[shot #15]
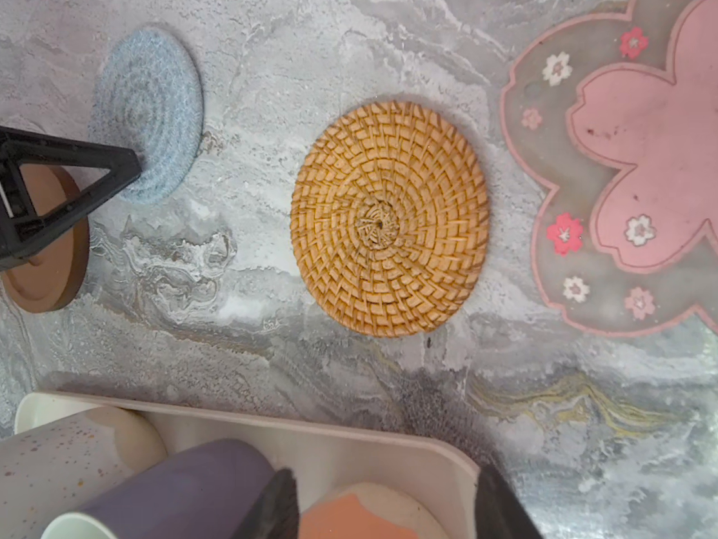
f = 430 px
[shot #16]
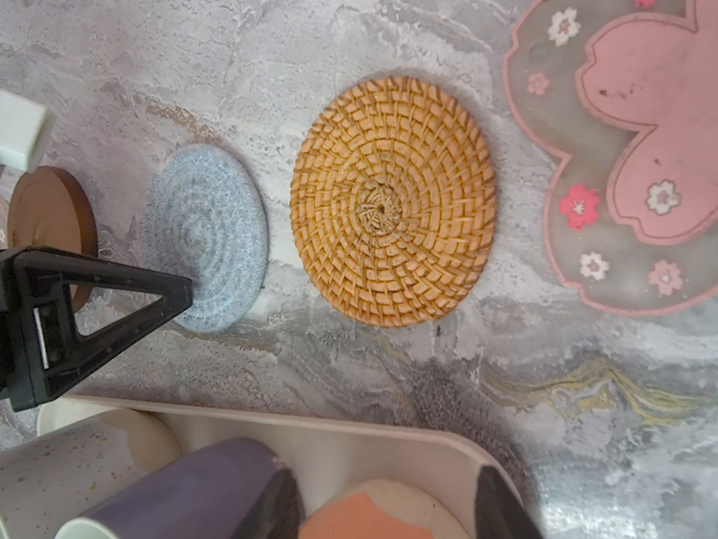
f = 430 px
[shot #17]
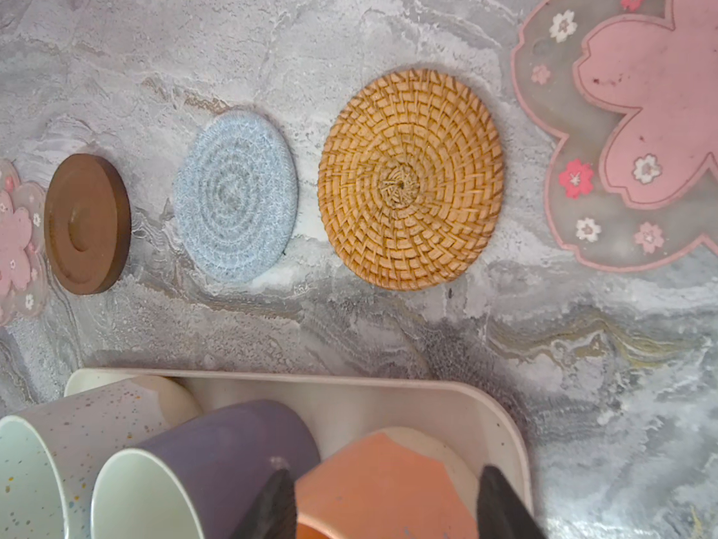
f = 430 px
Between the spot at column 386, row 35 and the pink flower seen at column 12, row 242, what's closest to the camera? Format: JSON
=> {"estimate": "spot at column 386, row 35"}
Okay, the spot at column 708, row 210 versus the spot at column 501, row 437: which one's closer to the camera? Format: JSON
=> {"estimate": "spot at column 708, row 210"}
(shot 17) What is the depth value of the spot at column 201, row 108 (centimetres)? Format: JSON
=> {"estimate_cm": 30.7}
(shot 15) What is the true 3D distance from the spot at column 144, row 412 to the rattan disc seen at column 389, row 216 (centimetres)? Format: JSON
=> {"estimate_cm": 21.7}
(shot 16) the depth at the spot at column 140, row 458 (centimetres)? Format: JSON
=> {"estimate_cm": 26.6}
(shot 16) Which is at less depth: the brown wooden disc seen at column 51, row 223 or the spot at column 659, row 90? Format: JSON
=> {"estimate": "spot at column 659, row 90"}
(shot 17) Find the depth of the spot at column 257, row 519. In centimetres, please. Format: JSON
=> {"estimate_cm": 8.1}
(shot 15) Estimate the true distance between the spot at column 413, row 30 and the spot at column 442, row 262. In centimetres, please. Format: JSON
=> {"estimate_cm": 10.4}
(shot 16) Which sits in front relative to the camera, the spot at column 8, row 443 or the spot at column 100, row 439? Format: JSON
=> {"estimate": "spot at column 100, row 439"}
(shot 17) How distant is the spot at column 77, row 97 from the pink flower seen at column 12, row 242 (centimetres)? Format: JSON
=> {"estimate_cm": 16.4}
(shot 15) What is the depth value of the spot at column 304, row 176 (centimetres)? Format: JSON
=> {"estimate_cm": 23.2}
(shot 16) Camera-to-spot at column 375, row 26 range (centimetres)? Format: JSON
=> {"estimate_cm": 19.7}
